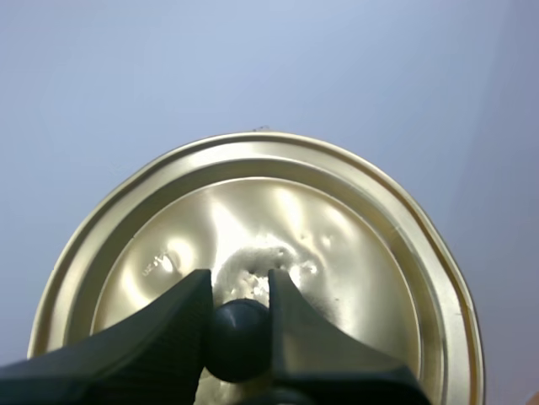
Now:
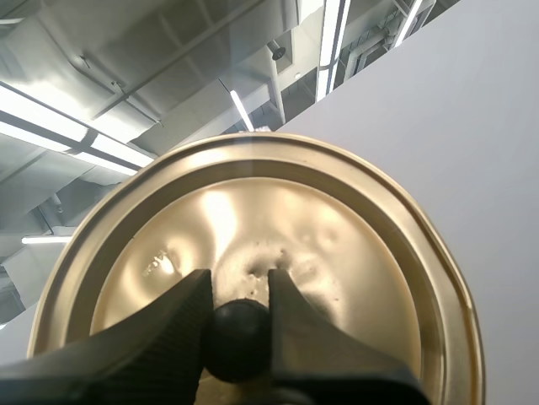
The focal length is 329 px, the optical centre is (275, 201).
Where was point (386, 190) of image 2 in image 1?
moved
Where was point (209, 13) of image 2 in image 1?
out of view
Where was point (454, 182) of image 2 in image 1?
[288, 75]
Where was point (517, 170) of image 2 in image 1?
[348, 65]
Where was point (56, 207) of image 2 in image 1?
out of view
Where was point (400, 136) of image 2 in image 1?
[234, 18]
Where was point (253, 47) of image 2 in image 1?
out of view
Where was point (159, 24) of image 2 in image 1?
out of view
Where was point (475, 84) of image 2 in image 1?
out of view
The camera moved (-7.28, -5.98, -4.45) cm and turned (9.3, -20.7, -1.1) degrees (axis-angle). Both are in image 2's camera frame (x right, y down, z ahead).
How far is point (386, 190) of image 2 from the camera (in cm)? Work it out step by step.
Match in image 1: it moved, so can't triangulate
Depth: about 13.7 cm
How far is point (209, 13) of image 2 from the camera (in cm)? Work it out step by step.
Match in image 1: out of view, so can't triangulate
Depth: about 180.6 cm
